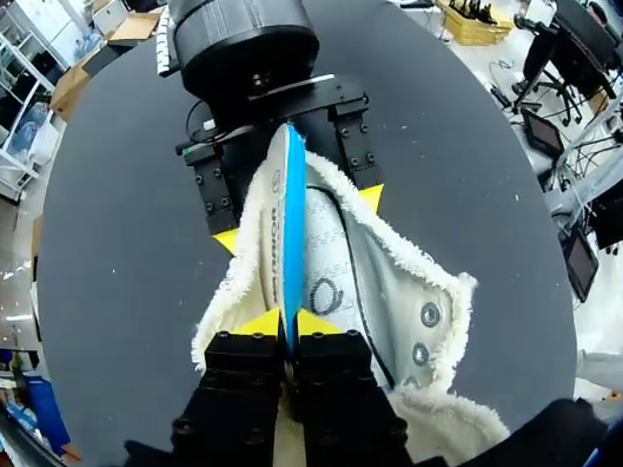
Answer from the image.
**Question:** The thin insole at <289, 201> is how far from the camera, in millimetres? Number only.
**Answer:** 122

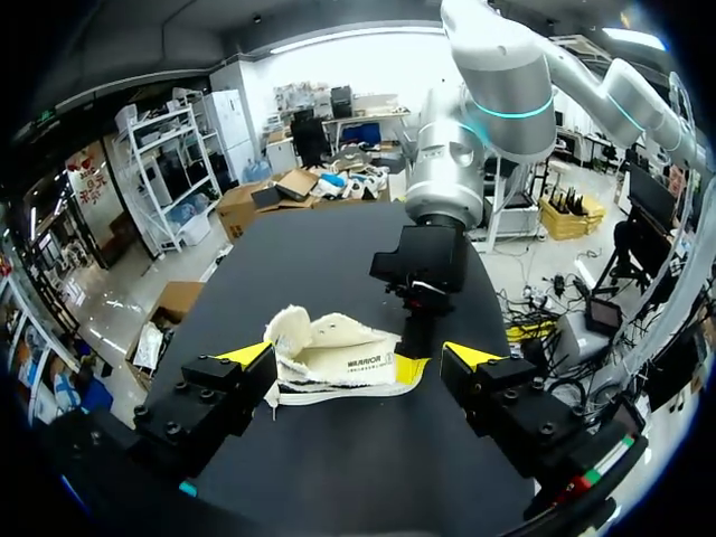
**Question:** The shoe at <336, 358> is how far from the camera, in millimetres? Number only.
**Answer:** 321

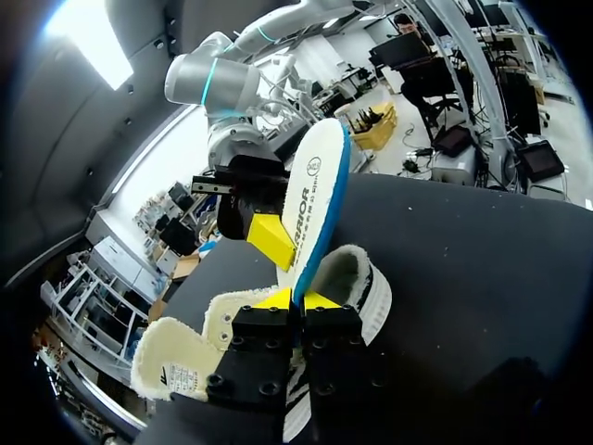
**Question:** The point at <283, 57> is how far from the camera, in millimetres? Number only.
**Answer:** 1025

